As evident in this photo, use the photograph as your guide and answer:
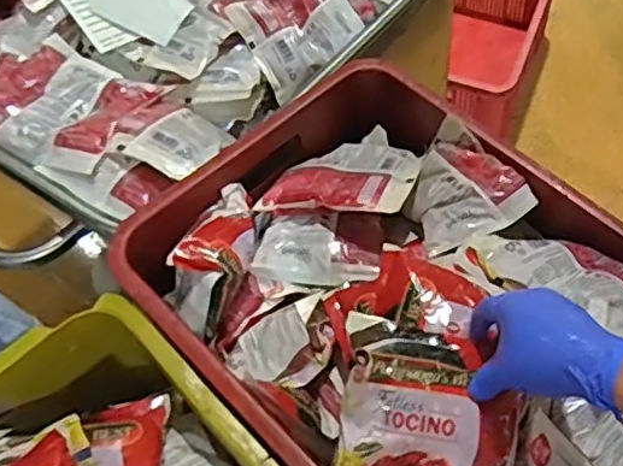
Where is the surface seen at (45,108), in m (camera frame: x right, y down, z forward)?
(-0.282, -0.139, 0.815)

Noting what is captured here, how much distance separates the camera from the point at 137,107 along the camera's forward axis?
81.0 centimetres

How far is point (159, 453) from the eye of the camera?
61.9cm

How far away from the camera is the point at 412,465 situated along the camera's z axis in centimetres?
50.8

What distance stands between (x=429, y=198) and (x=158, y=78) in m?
0.38

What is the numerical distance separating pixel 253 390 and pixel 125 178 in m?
0.29

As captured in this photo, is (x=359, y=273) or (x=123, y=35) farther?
(x=123, y=35)

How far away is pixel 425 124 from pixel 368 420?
364 mm

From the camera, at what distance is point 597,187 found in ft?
4.62

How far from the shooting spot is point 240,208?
0.73 meters

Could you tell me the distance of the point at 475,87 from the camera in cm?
132.4

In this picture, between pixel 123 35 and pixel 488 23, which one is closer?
pixel 123 35

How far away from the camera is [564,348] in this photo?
42.7cm

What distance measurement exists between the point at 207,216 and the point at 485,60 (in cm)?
110.0

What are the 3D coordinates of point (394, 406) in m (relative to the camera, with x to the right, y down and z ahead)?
(0.063, 0.123, 0.516)

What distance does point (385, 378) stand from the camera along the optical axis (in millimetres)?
525

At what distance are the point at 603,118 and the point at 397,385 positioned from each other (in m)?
1.18

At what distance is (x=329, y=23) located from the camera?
2.838 ft

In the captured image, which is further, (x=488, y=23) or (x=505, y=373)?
(x=488, y=23)

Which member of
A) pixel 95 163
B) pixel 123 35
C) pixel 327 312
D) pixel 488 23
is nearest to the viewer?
pixel 327 312

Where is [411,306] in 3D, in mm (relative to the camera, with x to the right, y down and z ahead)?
(84, 58, 570)

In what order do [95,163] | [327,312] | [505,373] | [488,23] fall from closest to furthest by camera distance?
[505,373]
[327,312]
[95,163]
[488,23]

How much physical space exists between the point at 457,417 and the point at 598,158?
1090 millimetres
